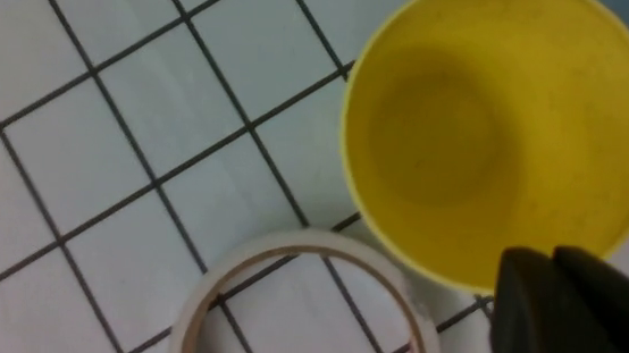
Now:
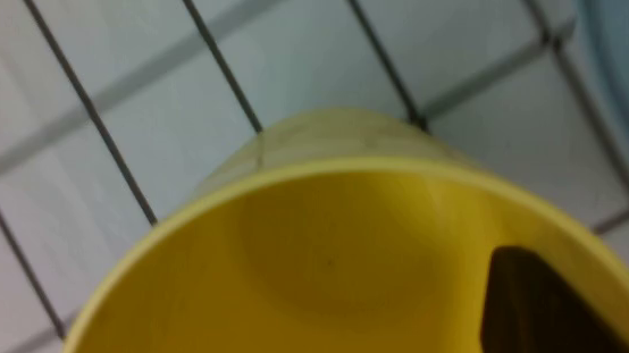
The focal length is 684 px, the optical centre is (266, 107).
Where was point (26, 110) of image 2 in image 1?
[133, 15]
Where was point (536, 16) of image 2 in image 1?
out of view
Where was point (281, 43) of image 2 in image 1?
out of view
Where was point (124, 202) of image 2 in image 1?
[209, 85]
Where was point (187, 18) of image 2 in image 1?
out of view
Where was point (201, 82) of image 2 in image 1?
out of view
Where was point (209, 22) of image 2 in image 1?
out of view
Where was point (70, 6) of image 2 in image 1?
out of view
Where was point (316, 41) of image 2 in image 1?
out of view
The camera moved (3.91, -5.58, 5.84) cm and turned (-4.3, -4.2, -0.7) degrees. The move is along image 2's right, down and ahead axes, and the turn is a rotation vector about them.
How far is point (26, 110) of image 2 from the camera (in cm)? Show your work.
Match in image 1: (133, 15)
Lens distortion: small
With the camera's turn undone = (133, 15) rotated by (4.3, 4.2, 0.7) degrees = (184, -38)
Disparity in x = 184 - 26 = 158 px
Pixels from centre = 184 - 266 = -82 px
Depth = (focal length * move right - pixels from centre * move ahead) / disparity = (684 * 3.91 - (-82) * 5.84) / 158 = (2674.44 - (-478.88)) / 158 = 3153.32 / 158 = 20.0 cm
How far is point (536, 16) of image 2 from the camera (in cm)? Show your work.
Match in image 1: out of view, so can't triangulate
Depth by eye ≈ 18.6 cm
